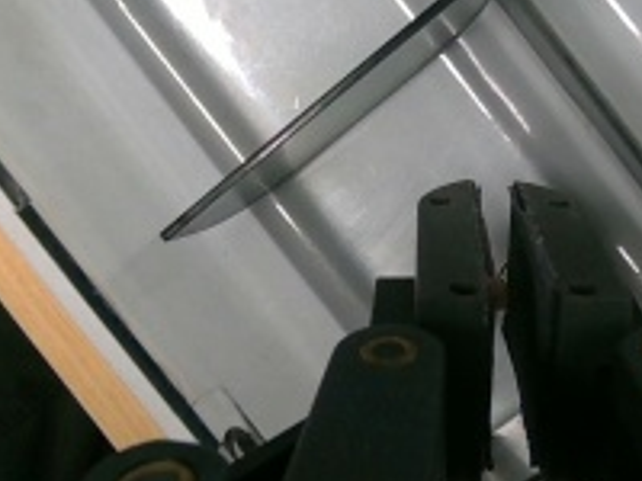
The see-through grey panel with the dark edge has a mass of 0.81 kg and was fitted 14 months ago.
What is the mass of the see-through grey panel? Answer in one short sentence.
The panel has a mass of 0.81 kg.
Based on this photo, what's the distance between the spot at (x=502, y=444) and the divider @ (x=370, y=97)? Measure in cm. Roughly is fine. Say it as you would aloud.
Six centimetres
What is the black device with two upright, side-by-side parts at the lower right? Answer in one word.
Gripper
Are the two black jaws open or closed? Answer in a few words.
Slightly open
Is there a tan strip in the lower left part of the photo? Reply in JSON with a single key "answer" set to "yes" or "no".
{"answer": "yes"}
